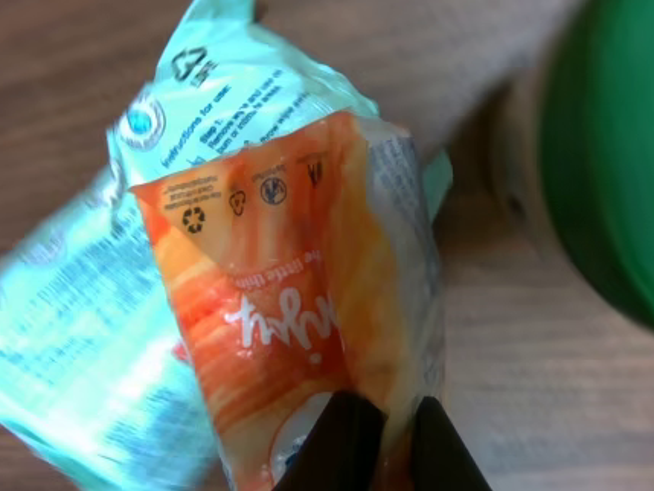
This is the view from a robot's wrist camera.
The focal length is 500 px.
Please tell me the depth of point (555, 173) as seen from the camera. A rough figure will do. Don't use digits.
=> Six centimetres.
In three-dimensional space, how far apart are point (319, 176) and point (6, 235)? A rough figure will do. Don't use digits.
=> Twelve centimetres.
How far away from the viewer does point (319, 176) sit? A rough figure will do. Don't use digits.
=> Ten centimetres.
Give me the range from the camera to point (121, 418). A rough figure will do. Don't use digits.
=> Fourteen centimetres.
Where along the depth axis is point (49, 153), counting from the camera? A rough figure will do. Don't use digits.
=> Sixteen centimetres.
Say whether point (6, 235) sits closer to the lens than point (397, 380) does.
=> No.
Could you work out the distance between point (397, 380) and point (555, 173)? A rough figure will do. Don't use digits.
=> Five centimetres.
